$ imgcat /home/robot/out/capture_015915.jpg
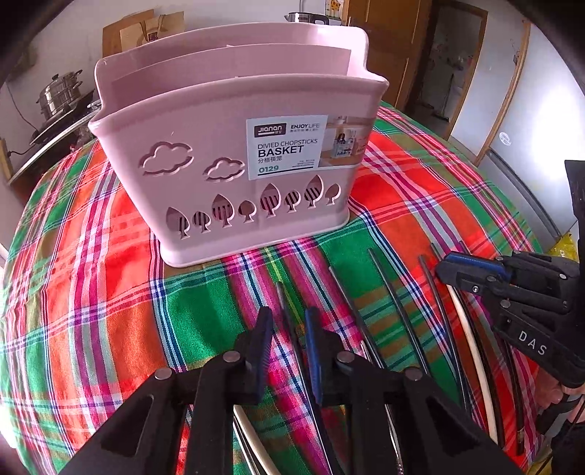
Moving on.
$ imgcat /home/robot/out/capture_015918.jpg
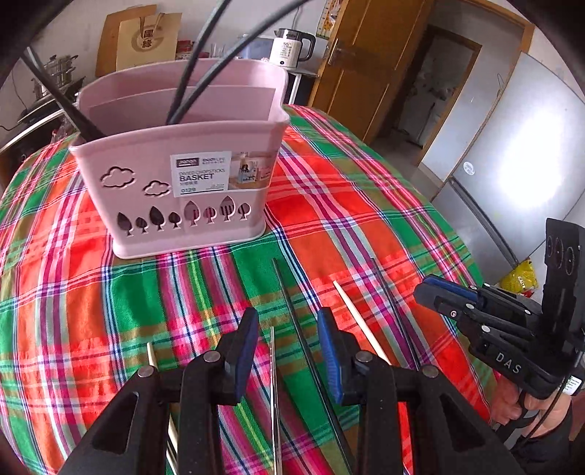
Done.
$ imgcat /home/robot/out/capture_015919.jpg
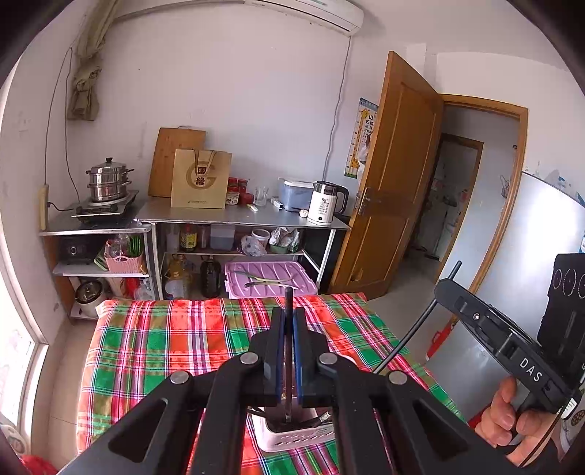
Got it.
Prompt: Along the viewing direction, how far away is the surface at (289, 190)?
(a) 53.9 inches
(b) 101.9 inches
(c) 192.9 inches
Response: (a) 53.9 inches

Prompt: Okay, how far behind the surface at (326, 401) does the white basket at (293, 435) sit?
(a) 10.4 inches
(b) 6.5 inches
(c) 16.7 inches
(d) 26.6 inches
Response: (b) 6.5 inches

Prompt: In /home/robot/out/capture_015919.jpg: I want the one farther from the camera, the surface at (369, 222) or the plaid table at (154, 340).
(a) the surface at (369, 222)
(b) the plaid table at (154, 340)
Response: (a) the surface at (369, 222)

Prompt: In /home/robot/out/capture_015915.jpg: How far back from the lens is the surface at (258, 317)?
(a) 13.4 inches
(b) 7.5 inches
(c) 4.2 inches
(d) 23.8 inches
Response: (c) 4.2 inches

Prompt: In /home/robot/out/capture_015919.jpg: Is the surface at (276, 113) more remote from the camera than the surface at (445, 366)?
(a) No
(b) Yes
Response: (b) Yes

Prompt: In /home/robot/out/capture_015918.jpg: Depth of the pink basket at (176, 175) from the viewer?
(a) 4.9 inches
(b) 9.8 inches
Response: (a) 4.9 inches

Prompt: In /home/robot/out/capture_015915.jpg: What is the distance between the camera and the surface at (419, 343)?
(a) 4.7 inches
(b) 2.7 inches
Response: (a) 4.7 inches

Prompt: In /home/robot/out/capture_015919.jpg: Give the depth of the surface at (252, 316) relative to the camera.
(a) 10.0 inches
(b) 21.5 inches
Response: (b) 21.5 inches

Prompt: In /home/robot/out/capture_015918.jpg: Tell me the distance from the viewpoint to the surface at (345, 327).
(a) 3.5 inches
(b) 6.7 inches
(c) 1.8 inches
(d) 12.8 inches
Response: (b) 6.7 inches

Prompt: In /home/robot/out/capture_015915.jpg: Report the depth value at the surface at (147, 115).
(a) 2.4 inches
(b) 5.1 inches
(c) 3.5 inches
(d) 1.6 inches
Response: (a) 2.4 inches

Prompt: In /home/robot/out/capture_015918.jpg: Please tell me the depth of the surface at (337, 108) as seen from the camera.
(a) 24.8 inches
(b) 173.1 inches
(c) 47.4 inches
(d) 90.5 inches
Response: (c) 47.4 inches

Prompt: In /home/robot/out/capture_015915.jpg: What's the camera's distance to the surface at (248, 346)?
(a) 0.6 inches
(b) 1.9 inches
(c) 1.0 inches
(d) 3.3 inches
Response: (d) 3.3 inches

